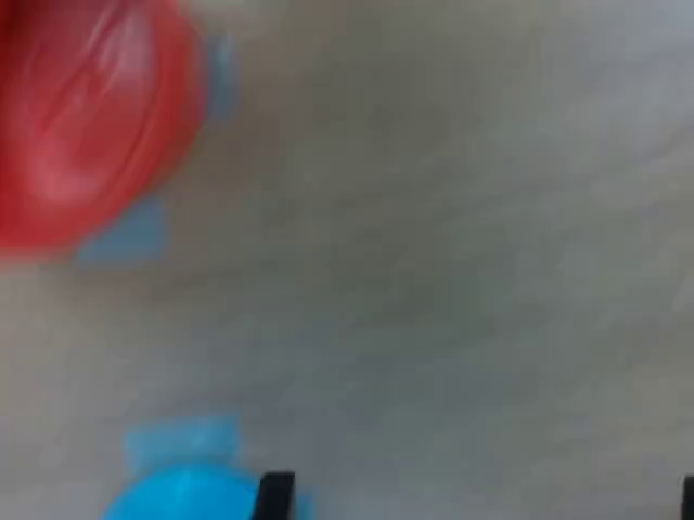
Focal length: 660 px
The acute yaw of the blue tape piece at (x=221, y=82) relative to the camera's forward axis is 5°.
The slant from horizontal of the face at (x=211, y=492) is 84°.
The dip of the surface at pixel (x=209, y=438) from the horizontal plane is 1°.
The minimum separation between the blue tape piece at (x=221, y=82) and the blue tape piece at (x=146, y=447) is 11.4 cm.
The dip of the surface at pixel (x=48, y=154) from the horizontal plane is 5°.
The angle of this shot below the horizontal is 78°.
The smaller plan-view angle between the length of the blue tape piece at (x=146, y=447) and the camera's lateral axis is 8°.
